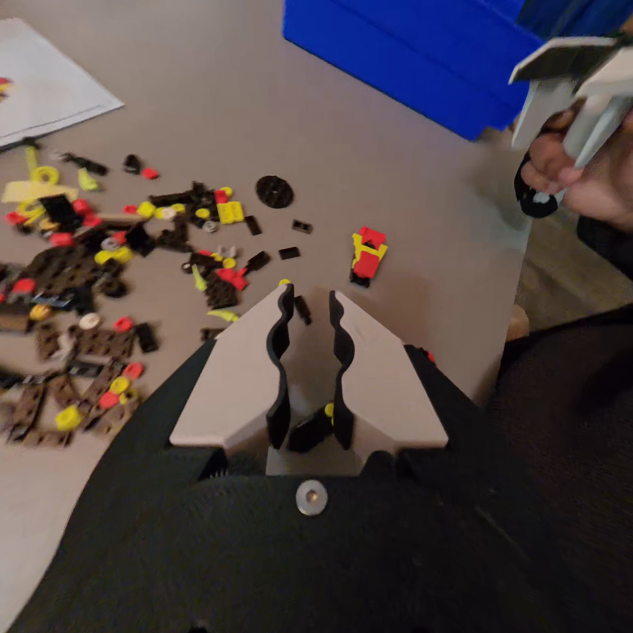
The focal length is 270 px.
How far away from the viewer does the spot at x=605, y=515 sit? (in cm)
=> 14.4 centimeters
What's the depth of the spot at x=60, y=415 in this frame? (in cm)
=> 13.4 centimeters
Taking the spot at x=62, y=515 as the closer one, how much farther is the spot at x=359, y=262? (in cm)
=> 8.5 centimeters
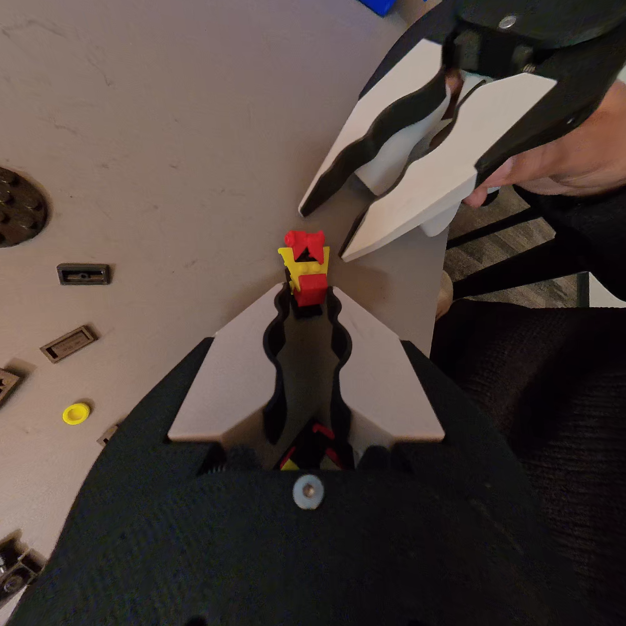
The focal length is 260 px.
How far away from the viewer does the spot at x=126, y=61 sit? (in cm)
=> 12.9 centimeters
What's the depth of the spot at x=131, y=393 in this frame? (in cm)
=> 11.6 centimeters
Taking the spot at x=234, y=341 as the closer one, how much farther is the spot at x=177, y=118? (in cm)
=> 4.4 centimeters
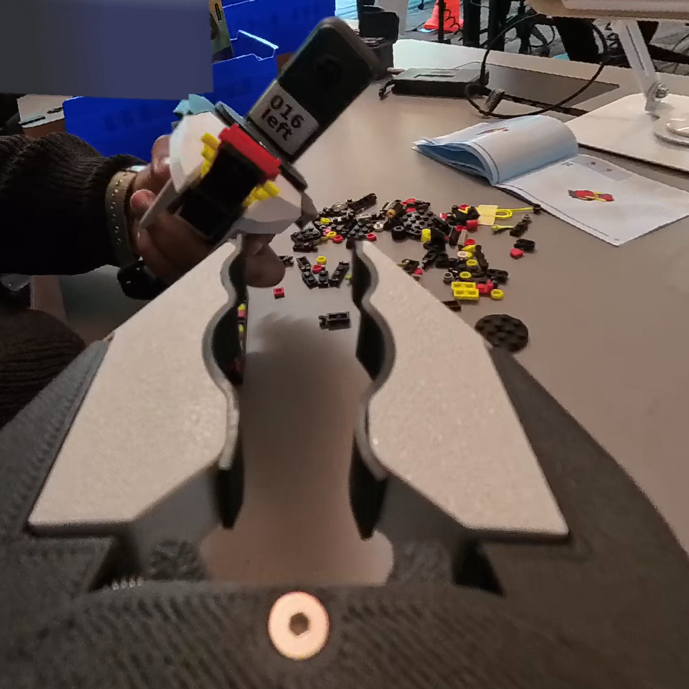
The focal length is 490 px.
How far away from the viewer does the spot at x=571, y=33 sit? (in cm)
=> 204.2 centimeters
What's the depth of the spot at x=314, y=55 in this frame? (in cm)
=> 27.0 centimeters
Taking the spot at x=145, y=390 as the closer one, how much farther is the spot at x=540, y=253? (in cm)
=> 29.9 centimeters
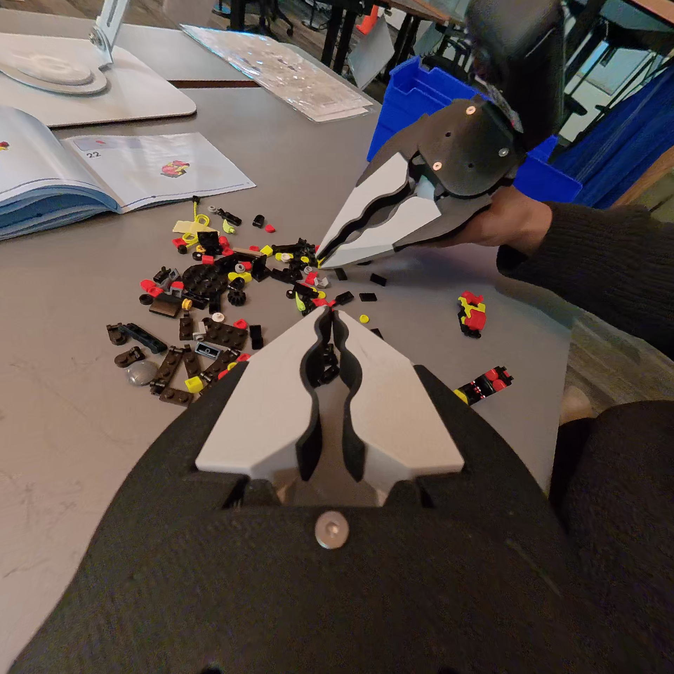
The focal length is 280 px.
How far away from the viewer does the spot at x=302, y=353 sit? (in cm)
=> 10.0 centimeters
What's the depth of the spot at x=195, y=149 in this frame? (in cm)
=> 30.5 centimeters
